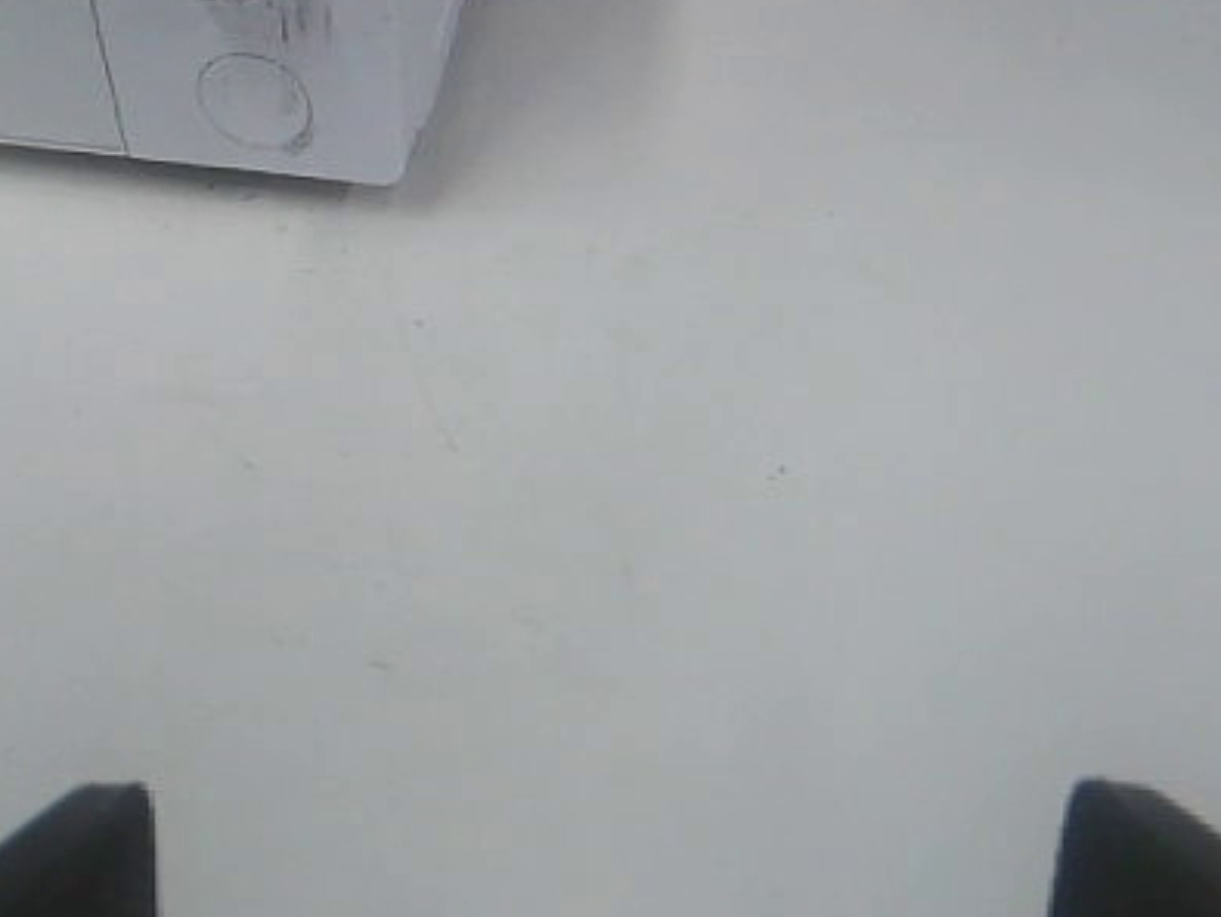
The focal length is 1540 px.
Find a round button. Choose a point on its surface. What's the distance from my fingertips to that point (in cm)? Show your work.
Where the fingertips would meet: at (611, 893), depth ≈ 12.0 cm
Round button: at (255, 103), depth ≈ 49.6 cm
Forward = object depth - fingertip depth = 49.6 - 12.0 = 37.6 cm
Right of the fingertips ≈ -11.3 cm
Down from the fingertips ≈ -15.5 cm
Total distance = √(forward² + right² + down²) = √(37.6² + (-11.3)² + (-15.5)²) = 42.2 cm
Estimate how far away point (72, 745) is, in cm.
39.6
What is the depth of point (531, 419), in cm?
47.5
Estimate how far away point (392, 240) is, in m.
0.524
